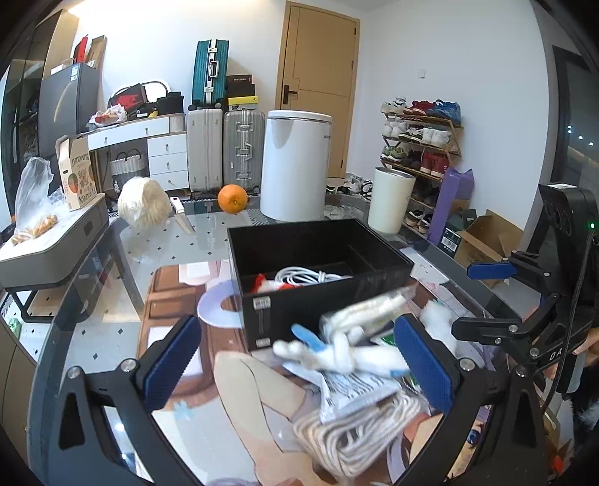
Question: Judging from the image, how far is the plush toy at column 337, row 353 from the spot at pixel column 243, row 128?
A. 49.0 cm
B. 96.4 cm
C. 25.0 cm
D. 189.4 cm
Answer: D. 189.4 cm

Question: the plush toy at column 337, row 353 further from lens than the spot at pixel column 243, row 128
A. Yes
B. No
Answer: B. No

Question: What's the spatial distance between the spot at pixel column 399, row 400 and the spot at pixel column 249, row 145?
A. 194.0 cm
B. 99.9 cm
Answer: A. 194.0 cm

Question: Tell me whether the spot at pixel column 249, row 145 is closer to the camera than the spot at pixel column 399, row 400.
A. Yes
B. No
Answer: B. No

Question: Tell me: the spot at pixel column 348, row 208 or the spot at pixel column 298, row 420, which is nearer the camera?
A. the spot at pixel column 298, row 420
B. the spot at pixel column 348, row 208
Answer: A. the spot at pixel column 298, row 420

